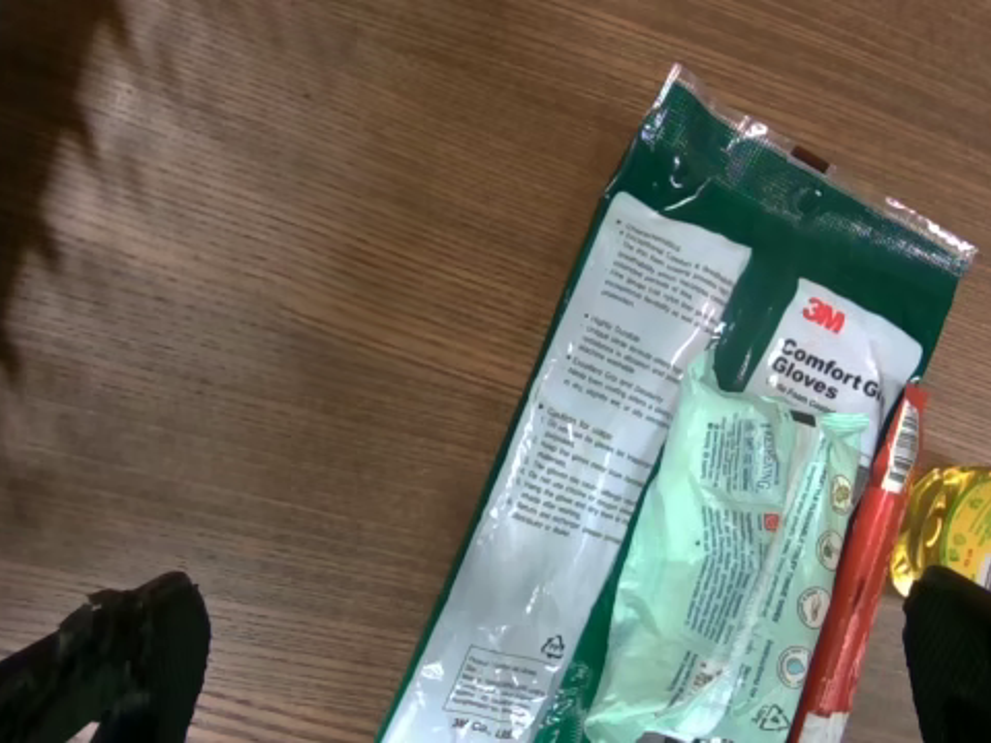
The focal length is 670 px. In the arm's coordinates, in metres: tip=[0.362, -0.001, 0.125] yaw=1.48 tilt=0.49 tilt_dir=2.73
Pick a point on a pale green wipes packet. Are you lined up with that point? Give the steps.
Pale green wipes packet: pixel (723, 595)
Where the gripper would land: (491, 482)
Error right in the image ≈ 0.067 m
Error up in the image ≈ -0.029 m
Image right, in the arm's axes = (cos(yaw), sin(yaw)) = (cos(1.48), sin(1.48)) = (0.091, 0.996)
Image up, in the arm's axes = (-sin(yaw), cos(yaw)) = (-0.996, 0.091)
Move = error right × image right + error up × image up = 0.067 × (0.091, 0.996) + (-0.029) × (-0.996, 0.091) = (0.035, 0.064) m
New position = tip + move = (0.362, -0.001) + (0.035, 0.064) = (0.397, 0.063) m
Distance to move = √(0.035² + 0.064²) = 0.073 m
Lined up (within 0.02 m)? 0.073 ≥ 0.02, so no
